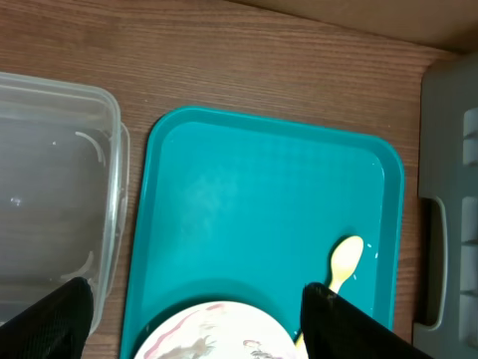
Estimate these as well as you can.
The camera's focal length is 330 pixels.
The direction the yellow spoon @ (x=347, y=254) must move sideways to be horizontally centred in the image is left.
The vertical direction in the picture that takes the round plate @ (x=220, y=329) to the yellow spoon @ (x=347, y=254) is up.
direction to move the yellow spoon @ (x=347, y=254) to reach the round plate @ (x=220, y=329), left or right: left
